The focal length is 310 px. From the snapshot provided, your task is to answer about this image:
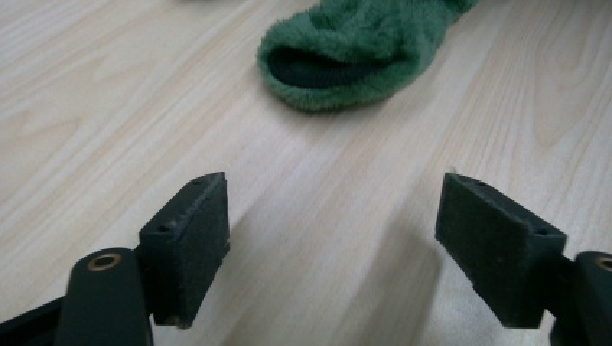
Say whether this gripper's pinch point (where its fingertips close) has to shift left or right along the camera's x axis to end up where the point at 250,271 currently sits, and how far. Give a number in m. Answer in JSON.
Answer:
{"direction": "left", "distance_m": 0.028}

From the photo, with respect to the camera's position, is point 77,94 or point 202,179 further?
point 77,94

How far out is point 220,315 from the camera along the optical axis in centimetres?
9.8

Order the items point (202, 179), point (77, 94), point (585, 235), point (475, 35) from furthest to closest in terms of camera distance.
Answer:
point (475, 35) > point (77, 94) > point (585, 235) > point (202, 179)

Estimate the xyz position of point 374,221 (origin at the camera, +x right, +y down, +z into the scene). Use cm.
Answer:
(2.5, 1.7, 11.3)

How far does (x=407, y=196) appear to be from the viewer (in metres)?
0.12

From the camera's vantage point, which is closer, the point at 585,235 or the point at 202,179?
the point at 202,179

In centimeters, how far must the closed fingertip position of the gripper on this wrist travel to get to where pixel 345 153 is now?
2.0

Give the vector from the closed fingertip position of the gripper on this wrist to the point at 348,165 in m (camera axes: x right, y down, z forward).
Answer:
(0.007, -0.011, 0.010)

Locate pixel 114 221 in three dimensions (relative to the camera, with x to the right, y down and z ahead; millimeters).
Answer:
(-68, 17, 111)

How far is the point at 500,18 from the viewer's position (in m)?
0.17

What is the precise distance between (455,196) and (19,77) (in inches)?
7.40

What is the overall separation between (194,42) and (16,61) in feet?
0.27

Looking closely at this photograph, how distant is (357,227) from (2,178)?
0.443 ft

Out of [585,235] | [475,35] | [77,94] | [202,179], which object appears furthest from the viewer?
[475,35]

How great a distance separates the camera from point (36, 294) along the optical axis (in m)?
0.10

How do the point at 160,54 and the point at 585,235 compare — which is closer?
the point at 585,235

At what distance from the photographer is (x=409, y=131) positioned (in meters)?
0.13

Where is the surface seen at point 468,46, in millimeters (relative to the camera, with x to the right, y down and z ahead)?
(81, -63, 156)

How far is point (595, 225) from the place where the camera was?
112mm

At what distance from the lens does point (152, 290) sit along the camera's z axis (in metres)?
0.06

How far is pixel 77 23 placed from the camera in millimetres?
160

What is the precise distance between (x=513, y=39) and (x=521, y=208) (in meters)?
0.13

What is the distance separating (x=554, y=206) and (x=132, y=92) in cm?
17.8

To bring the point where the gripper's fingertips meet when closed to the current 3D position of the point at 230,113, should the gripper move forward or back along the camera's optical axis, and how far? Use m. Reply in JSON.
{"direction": "forward", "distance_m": 0.021}

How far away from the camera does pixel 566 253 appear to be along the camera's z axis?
10.5cm
